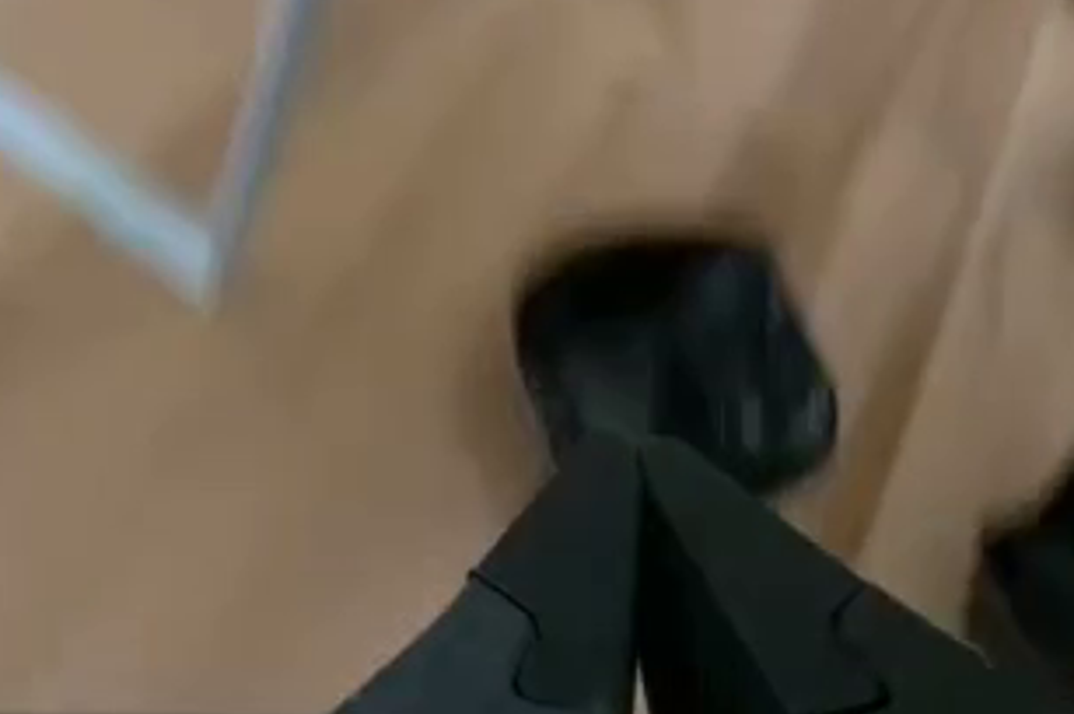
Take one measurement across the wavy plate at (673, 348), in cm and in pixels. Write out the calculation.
Actual size ≈ 8.3 cm
Edges: (514, 319), (830, 383)
Size in the image = √((830 - 514)² + (383 - 319)²) = 322 px
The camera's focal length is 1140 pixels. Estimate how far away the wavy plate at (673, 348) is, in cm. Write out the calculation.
Depth = focal length · actual size / size in the image = 1140 · 8.3 / 322 = 29.4 cm
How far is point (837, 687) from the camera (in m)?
0.061
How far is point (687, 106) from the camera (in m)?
0.378
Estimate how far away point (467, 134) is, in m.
0.335
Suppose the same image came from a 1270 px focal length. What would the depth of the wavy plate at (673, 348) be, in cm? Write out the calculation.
Depth = focal length · actual size / size in the image = 1270 · 8.3 / 322 = 32.7 cm
